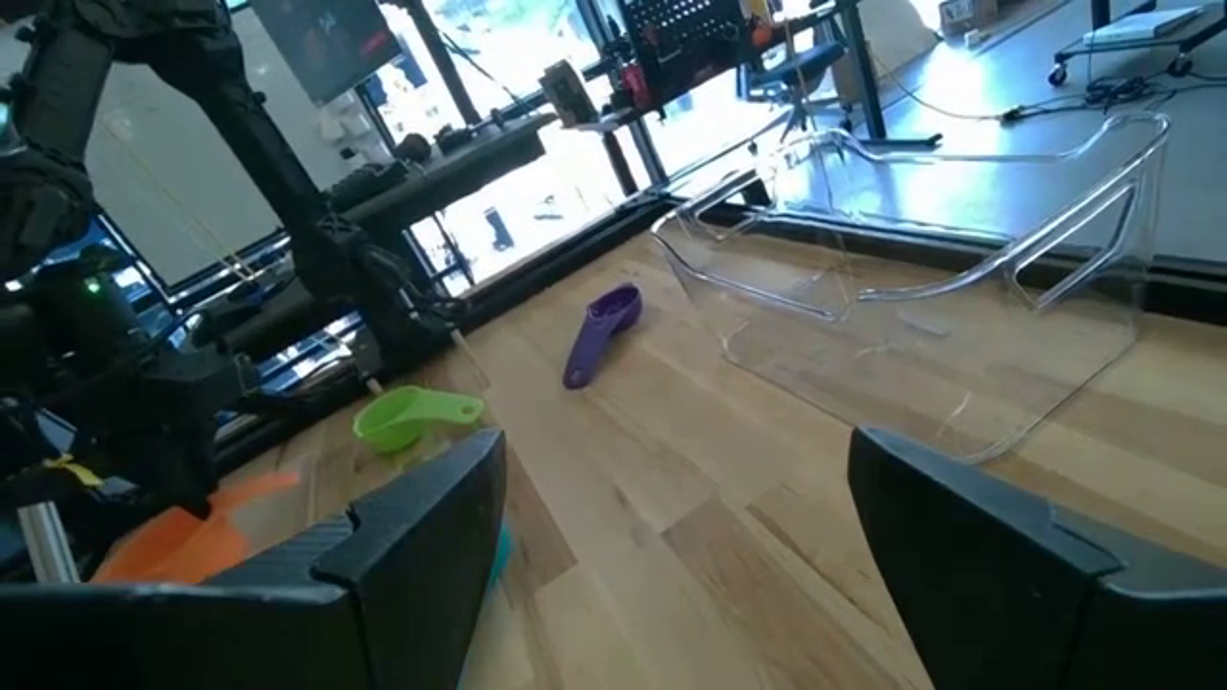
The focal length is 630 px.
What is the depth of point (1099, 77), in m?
2.646
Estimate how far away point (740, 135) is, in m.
3.543
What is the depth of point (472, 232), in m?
3.181
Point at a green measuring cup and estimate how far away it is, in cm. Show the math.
Position in the image: (393, 420)
Edges: (355, 436), (463, 395)
Apparent size = sqrt((463 - 355)^2 + (436 - 395)^2) = 116 px
Real size ≈ 10.5 cm
Distance from the camera = focal length * real size / apparent size = 630 * 10.5 / 116 = 57.0 cm
